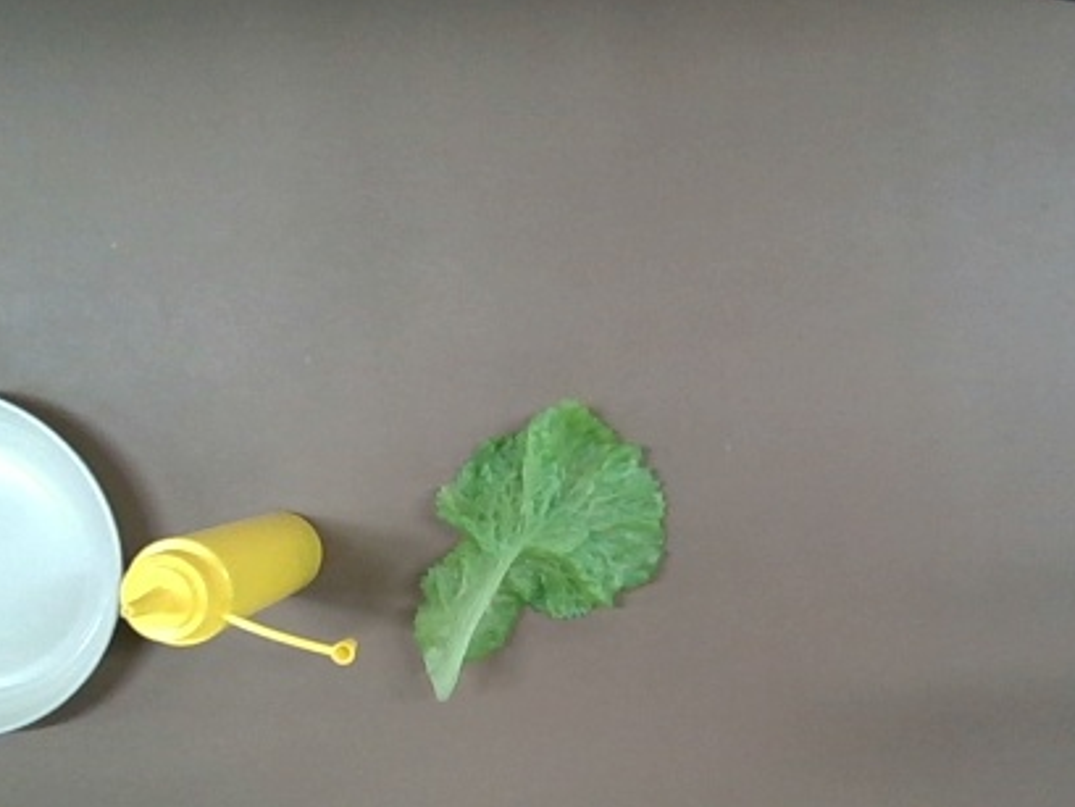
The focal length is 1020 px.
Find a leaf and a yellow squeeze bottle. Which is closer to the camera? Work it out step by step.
Leaf: pixel (558, 508), depth ≈ 55.8 cm
Yellow squeeze bottle: pixel (190, 587), depth ≈ 43.1 cm
Depths: 43.1 < 55.8
Closer to the camera: yellow squeeze bottle
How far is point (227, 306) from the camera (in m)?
0.564
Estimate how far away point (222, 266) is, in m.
0.562
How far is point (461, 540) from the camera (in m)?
0.579
